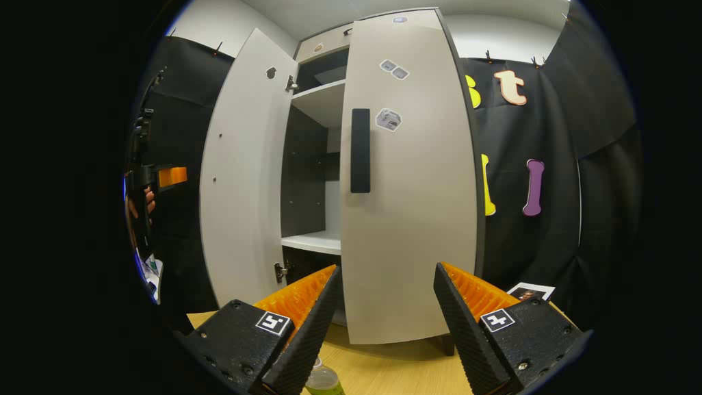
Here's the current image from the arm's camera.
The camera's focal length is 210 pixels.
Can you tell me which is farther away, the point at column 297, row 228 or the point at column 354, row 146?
The point at column 297, row 228.
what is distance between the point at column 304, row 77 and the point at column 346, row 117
405mm.
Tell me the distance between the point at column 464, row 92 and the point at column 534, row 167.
637mm.
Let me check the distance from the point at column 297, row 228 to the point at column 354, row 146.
389mm.
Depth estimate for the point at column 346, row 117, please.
333mm.
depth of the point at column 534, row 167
603mm.
